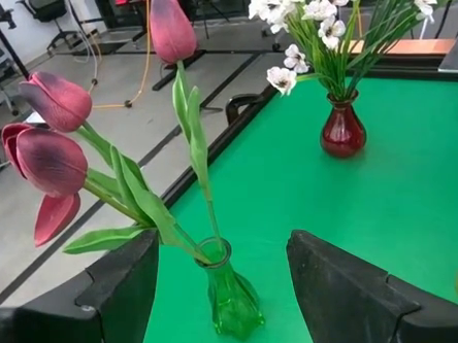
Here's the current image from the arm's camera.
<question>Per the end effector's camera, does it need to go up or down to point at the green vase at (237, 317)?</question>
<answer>Down.</answer>
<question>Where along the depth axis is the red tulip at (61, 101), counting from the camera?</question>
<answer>0.214 meters.</answer>
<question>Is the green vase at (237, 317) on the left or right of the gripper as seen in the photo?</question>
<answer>Right.</answer>
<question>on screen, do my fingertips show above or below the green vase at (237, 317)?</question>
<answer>Above.</answer>
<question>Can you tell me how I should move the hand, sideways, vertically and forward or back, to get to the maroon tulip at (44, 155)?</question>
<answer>Left: 0.075 meters, up: 0.017 meters and forward: 0.054 meters.</answer>
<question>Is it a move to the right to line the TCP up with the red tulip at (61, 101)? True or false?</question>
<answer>False.</answer>
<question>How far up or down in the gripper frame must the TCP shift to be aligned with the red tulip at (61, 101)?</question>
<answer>Up: 0.035 meters.</answer>
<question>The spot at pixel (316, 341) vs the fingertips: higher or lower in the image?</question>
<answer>Lower.</answer>
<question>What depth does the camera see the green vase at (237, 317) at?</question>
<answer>0.351 meters.</answer>
